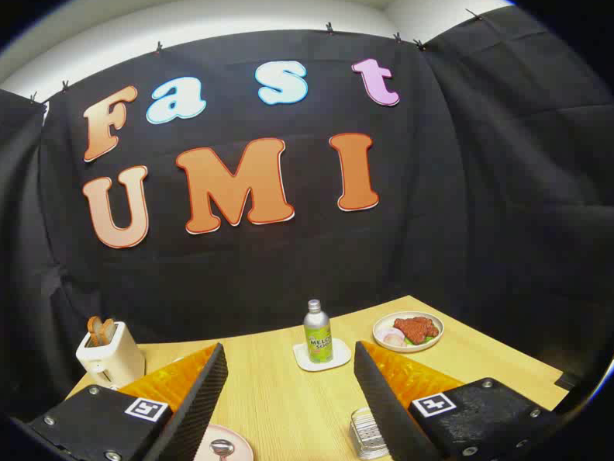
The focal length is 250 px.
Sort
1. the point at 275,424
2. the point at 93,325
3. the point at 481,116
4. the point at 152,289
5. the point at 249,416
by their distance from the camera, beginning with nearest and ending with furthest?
the point at 275,424 < the point at 249,416 < the point at 93,325 < the point at 152,289 < the point at 481,116

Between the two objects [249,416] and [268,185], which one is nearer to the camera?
[249,416]

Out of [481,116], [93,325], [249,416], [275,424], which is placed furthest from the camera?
[481,116]

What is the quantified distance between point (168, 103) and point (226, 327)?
101.8cm

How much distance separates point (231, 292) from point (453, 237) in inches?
37.09

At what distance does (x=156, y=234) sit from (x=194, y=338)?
463mm

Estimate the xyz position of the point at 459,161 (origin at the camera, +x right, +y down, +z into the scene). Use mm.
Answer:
(707, -373, 984)

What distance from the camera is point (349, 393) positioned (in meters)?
0.424

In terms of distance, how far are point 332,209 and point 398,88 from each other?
2.541 feet

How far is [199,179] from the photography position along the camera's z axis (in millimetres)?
801

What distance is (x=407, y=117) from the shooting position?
96.7 cm

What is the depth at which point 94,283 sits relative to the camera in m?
0.728

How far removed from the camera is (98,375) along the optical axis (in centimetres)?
32.1

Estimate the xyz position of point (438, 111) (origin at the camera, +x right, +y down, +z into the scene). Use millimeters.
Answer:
(630, -651, 963)

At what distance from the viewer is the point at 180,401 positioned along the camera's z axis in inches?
2.69

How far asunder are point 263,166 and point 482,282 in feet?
3.663

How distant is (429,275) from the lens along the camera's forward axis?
0.971 metres

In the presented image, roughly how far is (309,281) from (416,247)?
46.2cm

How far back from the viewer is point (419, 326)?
1.922 ft

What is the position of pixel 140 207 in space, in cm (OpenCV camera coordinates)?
(-58.9, -10.2, 76.6)

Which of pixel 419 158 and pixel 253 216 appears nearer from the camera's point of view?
pixel 253 216

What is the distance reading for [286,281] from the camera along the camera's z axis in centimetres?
86.1

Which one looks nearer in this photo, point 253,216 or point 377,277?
point 253,216
